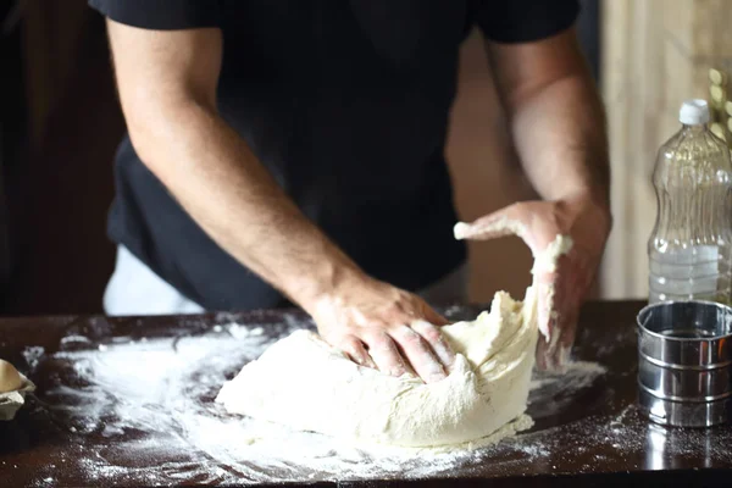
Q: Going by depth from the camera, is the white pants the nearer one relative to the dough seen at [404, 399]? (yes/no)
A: No
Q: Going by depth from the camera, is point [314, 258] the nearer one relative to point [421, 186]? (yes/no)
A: Yes
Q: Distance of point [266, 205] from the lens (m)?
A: 1.73
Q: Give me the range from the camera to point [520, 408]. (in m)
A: 1.59
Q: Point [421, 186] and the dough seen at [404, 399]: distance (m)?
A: 0.50
